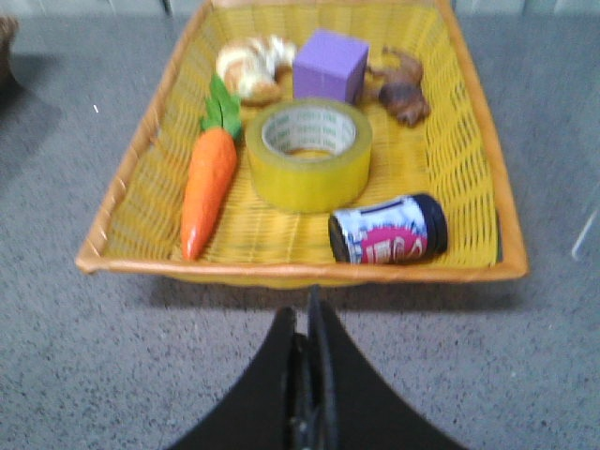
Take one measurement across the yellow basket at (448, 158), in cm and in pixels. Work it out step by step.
Real size ≈ 29.6 cm
Opposite edges: (130, 143), (498, 143)
Size in the image = 498 - 130 = 368 px
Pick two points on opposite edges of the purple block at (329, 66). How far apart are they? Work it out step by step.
Real size ≈ 7.4 cm
Opposite edges: (294, 61), (364, 72)
Size in the image = √((364 - 294)² + (72 - 61)²) = 71 px
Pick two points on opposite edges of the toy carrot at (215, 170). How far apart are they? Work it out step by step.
Real size ≈ 3.8 cm
Opposite edges: (189, 165), (233, 174)
Size in the image = √((233 - 189)² + (174 - 165)²) = 45 px
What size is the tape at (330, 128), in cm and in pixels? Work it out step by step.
Real size ≈ 10.0 cm
Opposite edges: (248, 155), (369, 155)
Size in the image = 369 - 248 = 121 px
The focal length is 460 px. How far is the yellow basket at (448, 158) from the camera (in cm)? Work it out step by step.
Distance = focal length · real size / size in the image = 460 · 29.6 / 368 = 37.0 cm
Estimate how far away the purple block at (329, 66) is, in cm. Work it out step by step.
Distance = focal length · real size / size in the image = 460 · 7.4 / 71 = 47.9 cm
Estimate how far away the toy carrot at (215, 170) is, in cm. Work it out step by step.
Distance = focal length · real size / size in the image = 460 · 3.8 / 45 = 38.8 cm
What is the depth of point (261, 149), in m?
0.383
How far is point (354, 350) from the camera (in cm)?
9.0
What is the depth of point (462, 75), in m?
0.425
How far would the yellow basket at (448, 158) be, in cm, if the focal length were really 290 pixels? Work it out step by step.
Distance = focal length · real size / size in the image = 290 · 29.6 / 368 = 23.3 cm
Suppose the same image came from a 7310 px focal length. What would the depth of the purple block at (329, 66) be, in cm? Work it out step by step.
Distance = focal length · real size / size in the image = 7310 · 7.4 / 71 = 761.9 cm
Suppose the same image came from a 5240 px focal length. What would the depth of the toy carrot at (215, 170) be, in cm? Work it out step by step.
Distance = focal length · real size / size in the image = 5240 · 3.8 / 45 = 442.5 cm
